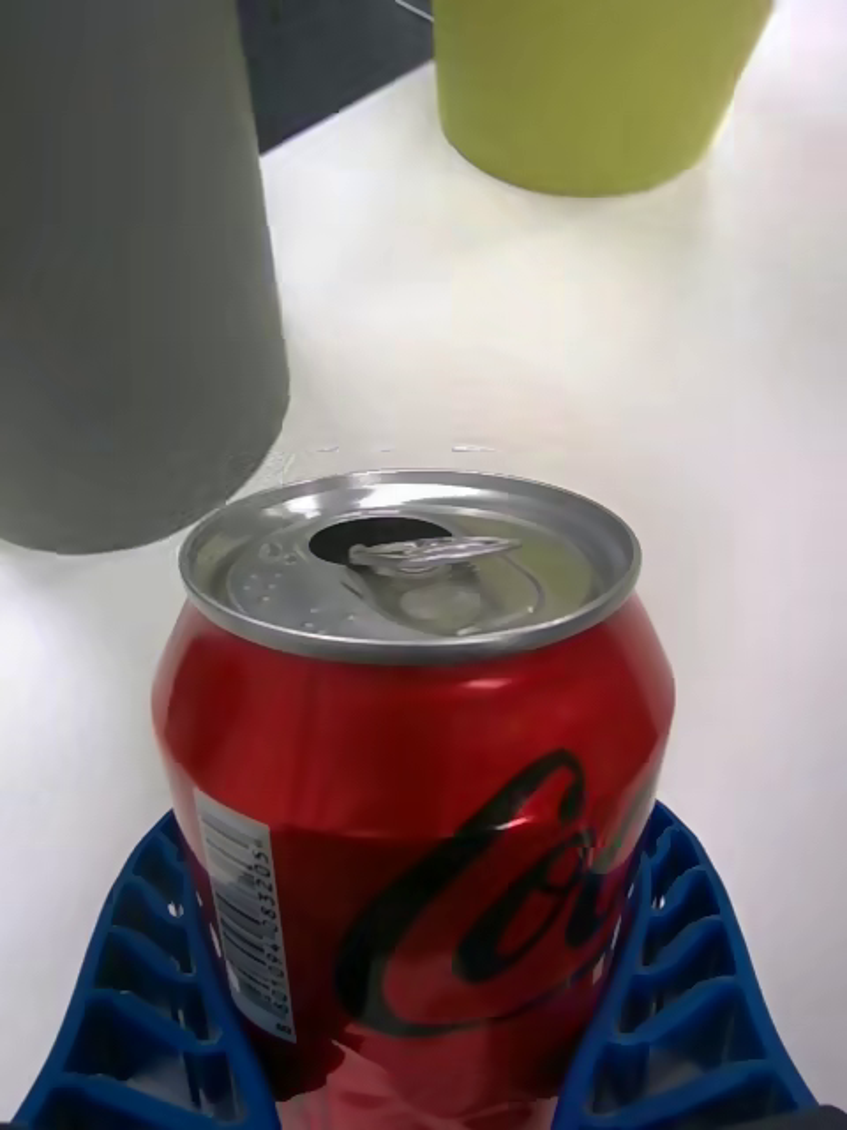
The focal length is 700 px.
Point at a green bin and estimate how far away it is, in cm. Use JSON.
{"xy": [546, 96], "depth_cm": 32.4}
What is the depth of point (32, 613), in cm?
26.4
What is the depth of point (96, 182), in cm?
15.2
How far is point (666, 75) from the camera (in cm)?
31.2
